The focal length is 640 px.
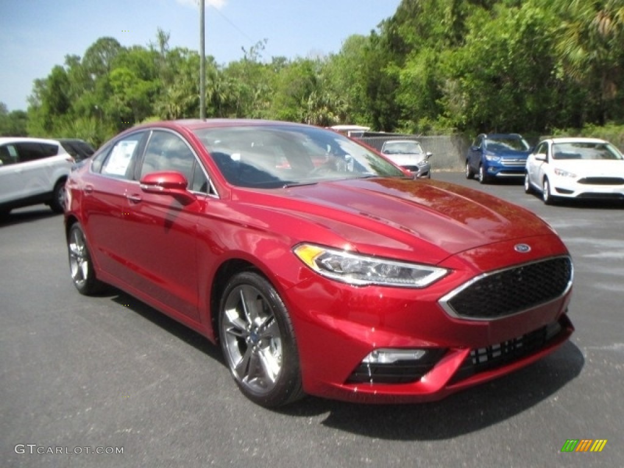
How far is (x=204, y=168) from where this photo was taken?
4168mm

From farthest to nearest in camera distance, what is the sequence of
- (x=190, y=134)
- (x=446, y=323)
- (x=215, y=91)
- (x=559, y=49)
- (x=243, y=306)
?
1. (x=215, y=91)
2. (x=559, y=49)
3. (x=190, y=134)
4. (x=243, y=306)
5. (x=446, y=323)

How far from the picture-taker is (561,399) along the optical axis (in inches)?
139

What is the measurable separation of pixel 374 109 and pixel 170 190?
4032cm

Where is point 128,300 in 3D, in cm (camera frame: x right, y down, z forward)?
(-171, 62, 593)

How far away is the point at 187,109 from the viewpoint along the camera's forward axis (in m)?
57.5

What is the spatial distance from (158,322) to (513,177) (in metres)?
16.8

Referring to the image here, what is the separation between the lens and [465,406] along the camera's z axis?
3.45 meters

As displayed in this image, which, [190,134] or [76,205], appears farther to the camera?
[76,205]

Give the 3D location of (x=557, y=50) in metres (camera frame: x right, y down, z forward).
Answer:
(7.74, -5.80, 20.06)

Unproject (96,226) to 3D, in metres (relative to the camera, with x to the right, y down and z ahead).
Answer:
(-1.88, -0.06, 5.54)

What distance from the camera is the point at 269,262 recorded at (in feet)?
10.8

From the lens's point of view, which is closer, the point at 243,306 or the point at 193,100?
the point at 243,306

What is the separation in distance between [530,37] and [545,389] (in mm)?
24597

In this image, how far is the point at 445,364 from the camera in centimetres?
300

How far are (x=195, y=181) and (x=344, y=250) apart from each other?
1.56 meters

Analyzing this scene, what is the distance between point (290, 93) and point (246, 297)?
52.0 m

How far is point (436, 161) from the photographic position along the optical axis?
31641 millimetres

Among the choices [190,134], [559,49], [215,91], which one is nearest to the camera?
[190,134]

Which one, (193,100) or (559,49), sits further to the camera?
(193,100)

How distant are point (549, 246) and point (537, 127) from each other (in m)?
26.9

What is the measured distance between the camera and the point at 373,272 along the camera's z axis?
2.99 metres

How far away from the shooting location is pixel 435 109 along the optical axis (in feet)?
113
